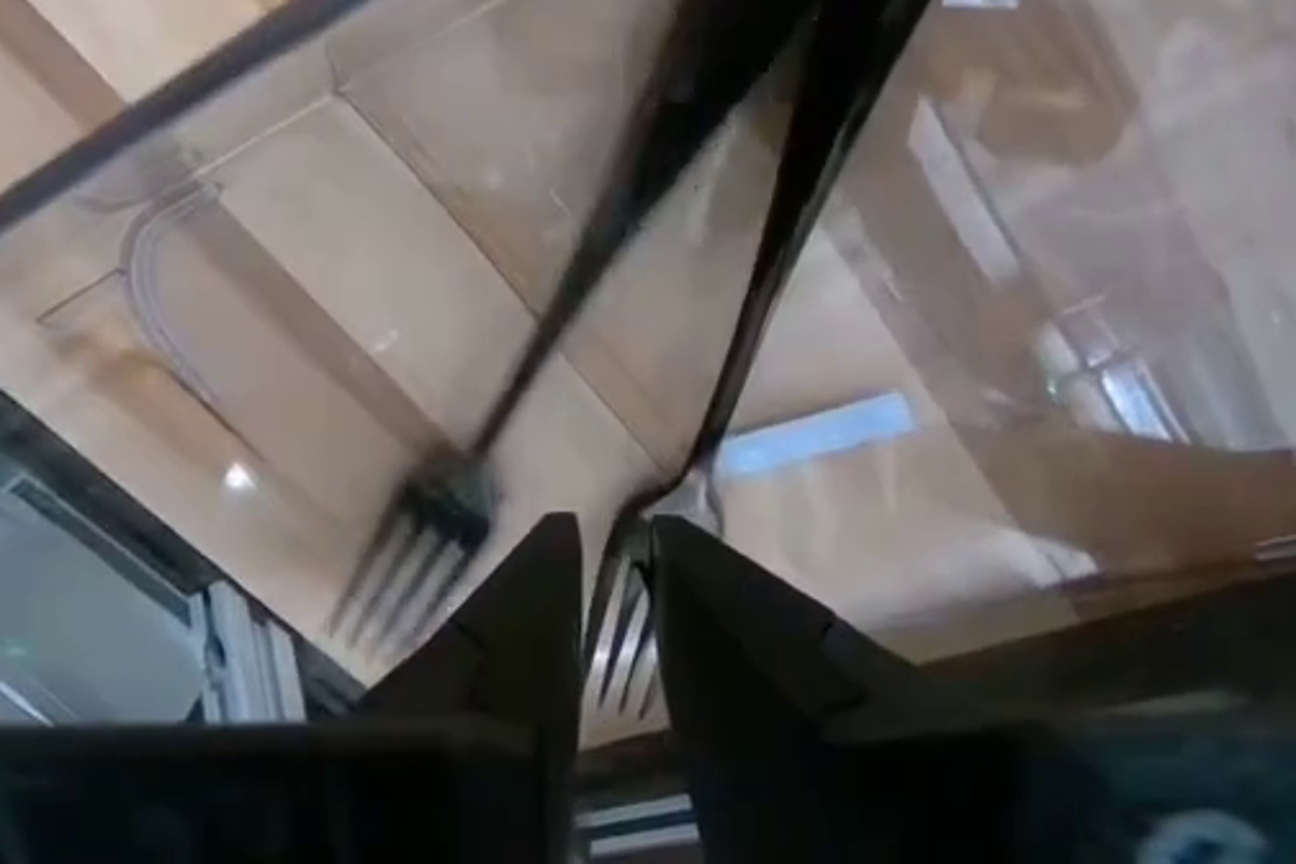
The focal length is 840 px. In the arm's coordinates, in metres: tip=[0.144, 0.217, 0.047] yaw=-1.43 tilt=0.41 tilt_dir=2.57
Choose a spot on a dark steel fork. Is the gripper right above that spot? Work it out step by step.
Dark steel fork: at (754, 304)
Spot straight below the gripper: (687, 323)
Offset right in the image ≈ 0.011 m
Offset up in the image ≈ 0.006 m
Image right, in the arm's axes = (cos(yaw), sin(yaw)) = (cos(-1.43), sin(-1.43)) = (0.140, -0.990)
Image up, in the arm's axes = (-sin(yaw), cos(yaw)) = (0.990, 0.140)
Move = offset right · image right + offset up · image up = 0.011 · (0.140, -0.990) + 0.006 · (0.990, 0.140) = (0.007, -0.010) m
New position = tip + move = (0.144, 0.217) + (0.007, -0.010) = (0.151, 0.207) m
Distance to move = √(0.007² + (-0.010)²) = 0.012 m
Lined up (within 0.02 m)? 0.012 < 0.02, so yes
